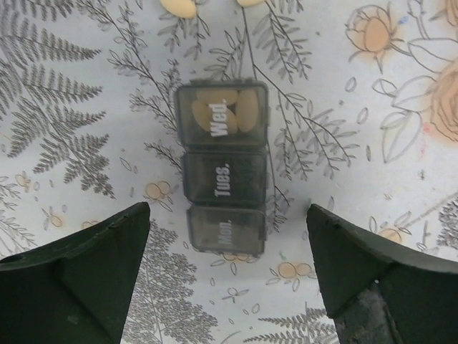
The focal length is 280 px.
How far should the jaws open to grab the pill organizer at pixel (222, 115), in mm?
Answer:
roughly 39 mm
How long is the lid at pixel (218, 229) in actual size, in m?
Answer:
roughly 0.039 m
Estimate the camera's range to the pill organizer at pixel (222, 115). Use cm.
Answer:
roughly 11.5 cm
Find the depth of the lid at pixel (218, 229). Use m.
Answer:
roughly 0.140 m
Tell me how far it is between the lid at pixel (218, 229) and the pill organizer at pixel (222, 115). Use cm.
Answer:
roughly 5.8 cm
